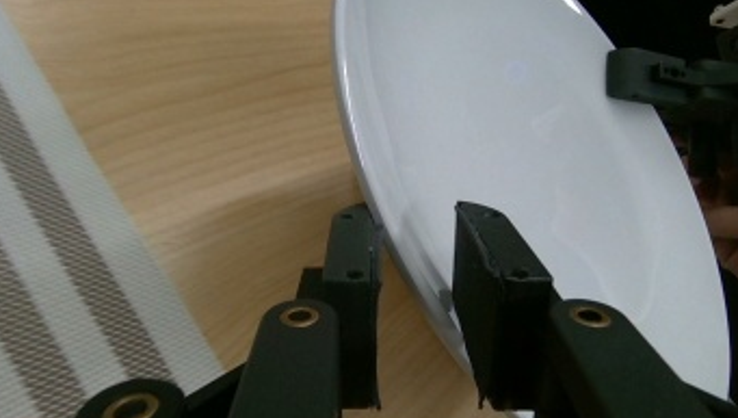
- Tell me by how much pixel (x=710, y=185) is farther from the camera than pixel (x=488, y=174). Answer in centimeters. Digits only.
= 8.1
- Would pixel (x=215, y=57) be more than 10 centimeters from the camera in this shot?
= yes
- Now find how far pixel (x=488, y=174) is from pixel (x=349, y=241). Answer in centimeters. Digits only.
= 11.1
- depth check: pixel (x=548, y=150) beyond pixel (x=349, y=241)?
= yes
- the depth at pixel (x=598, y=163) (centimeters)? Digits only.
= 22.1
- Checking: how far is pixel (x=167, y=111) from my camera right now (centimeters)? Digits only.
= 20.3
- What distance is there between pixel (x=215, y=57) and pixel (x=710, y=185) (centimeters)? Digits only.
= 28.0
